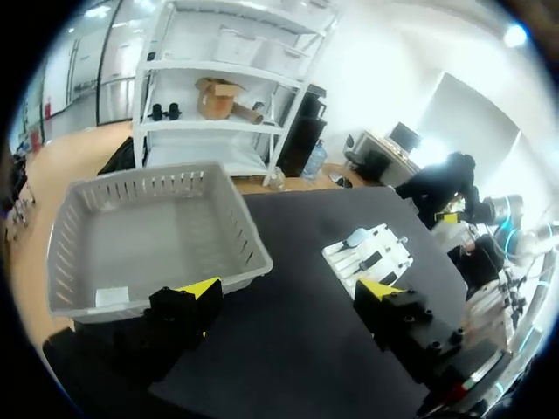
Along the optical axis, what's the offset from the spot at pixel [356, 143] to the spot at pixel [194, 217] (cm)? roughly -211.6 cm
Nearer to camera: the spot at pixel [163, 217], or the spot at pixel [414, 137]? the spot at pixel [163, 217]
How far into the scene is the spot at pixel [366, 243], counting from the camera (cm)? roughly 43.1 cm
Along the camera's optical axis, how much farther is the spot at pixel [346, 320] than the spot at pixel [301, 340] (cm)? roughly 4.5 cm
